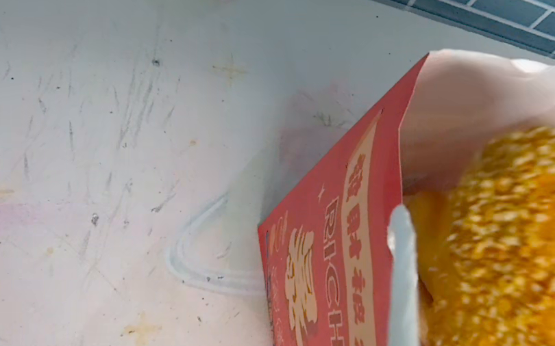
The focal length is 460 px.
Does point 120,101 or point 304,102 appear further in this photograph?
point 304,102

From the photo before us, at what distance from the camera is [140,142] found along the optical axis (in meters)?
0.407

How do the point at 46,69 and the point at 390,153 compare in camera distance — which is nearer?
the point at 390,153

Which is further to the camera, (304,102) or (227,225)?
(304,102)

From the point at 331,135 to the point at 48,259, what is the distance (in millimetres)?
240

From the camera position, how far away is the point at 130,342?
361 mm

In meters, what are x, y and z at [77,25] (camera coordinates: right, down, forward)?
(-0.155, -0.110, 0.429)

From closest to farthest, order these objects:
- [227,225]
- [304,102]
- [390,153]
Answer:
1. [390,153]
2. [227,225]
3. [304,102]

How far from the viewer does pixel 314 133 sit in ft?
1.440

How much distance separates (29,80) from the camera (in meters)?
0.408

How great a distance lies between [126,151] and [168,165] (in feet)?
0.106

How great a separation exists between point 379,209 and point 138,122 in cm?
32.1

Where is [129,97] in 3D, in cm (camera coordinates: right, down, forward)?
(-11.4, -5.6, 41.8)

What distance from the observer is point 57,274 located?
14.45 inches

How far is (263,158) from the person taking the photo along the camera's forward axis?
422 mm

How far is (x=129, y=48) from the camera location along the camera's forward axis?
0.430 m

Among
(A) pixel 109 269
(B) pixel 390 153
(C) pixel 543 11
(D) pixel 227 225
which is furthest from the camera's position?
(C) pixel 543 11

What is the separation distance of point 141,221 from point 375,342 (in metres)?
0.289

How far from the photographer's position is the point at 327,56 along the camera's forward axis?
1.529 feet

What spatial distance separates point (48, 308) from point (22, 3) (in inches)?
8.93

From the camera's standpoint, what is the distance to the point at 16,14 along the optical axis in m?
0.423

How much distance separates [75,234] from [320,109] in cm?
22.2

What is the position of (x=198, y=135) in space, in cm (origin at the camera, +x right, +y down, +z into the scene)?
(-6.2, -2.8, 41.8)
